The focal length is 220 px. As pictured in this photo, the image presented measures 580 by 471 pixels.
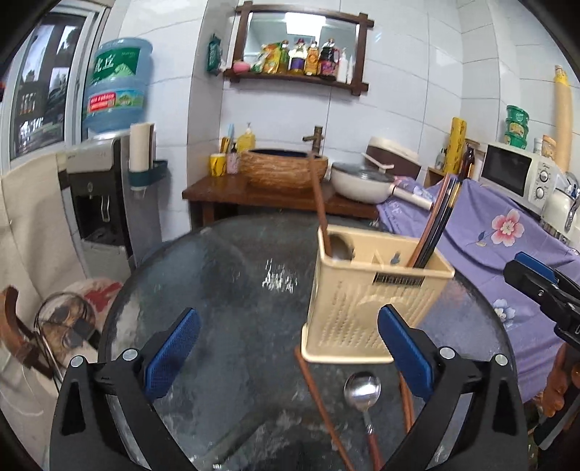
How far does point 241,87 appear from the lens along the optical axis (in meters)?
0.977

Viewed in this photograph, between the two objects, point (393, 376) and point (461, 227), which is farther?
point (461, 227)

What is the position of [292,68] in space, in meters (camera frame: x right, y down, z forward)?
(0.012, -0.882, 0.860)

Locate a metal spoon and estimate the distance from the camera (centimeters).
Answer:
(361, 392), 19.8 centimeters

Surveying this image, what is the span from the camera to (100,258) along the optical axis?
2.281ft

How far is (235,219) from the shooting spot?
2.010 feet

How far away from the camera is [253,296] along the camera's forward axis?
1.159 feet

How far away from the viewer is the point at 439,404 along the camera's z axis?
4.0 centimetres

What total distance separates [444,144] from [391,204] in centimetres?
78.9

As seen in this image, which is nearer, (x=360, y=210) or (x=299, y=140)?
(x=360, y=210)

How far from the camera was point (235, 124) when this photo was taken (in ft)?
3.545

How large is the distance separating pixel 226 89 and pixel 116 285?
3.630 ft

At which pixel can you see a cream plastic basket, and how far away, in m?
(366,307), 0.201 m

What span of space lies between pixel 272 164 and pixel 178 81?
1.793 ft

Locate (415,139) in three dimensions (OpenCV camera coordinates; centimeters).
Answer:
(75.5, -63.1, 108.2)

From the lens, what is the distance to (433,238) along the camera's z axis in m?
0.222

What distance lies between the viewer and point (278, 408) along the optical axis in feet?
0.637

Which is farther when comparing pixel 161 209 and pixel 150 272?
pixel 161 209

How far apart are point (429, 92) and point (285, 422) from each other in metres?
1.586
